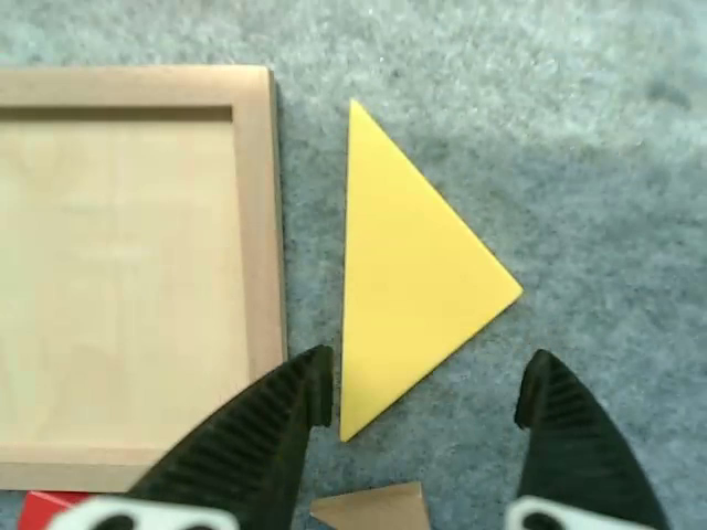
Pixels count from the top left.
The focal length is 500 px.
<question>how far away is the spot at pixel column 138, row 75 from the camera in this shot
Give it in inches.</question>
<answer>approx. 5.0 inches</answer>
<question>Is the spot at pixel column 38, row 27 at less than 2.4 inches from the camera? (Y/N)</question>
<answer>N</answer>
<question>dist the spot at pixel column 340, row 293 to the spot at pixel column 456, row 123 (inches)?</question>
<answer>approx. 2.3 inches</answer>
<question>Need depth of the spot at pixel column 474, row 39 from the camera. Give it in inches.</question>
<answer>approx. 5.1 inches</answer>
